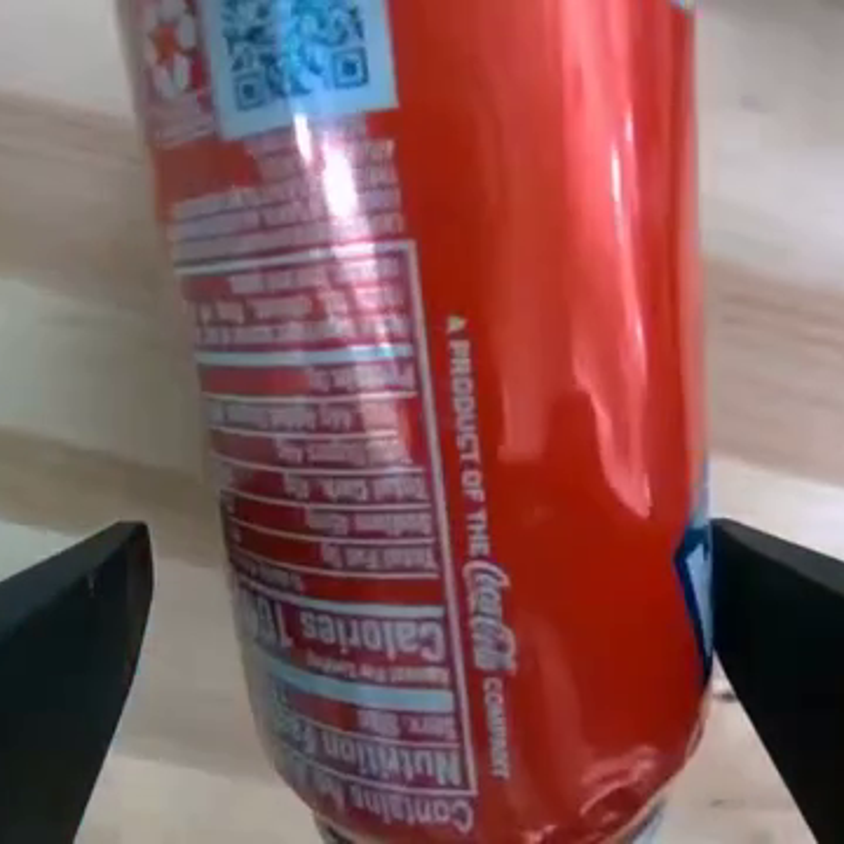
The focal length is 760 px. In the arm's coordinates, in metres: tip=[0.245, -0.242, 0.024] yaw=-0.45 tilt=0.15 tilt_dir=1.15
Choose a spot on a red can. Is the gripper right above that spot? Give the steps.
Red can: pixel (453, 402)
Going straight down, the gripper lands at: (436, 552)
Error right in the image ≈ -0.002 m
Error up in the image ≈ 0.027 m
Image right, in the arm's axes = (cos(yaw), sin(yaw)) = (cos(-0.45), sin(-0.45)) = (0.900, -0.435)
Image up, in the arm's axes = (-sin(yaw), cos(yaw)) = (0.435, 0.900)
Move = error right * image right + error up * image up = -0.002 * (0.900, -0.435) + 0.027 * (0.435, 0.900) = (0.010, 0.025) m
Target = tip + move = (0.245, -0.242) + (0.010, 0.025) = (0.255, -0.217) m
Length of the move = sqrt(0.010^2 + 0.025^2) = 0.027 m
Lined up (within 0.02 m)? 0.027 >= 0.02, so no
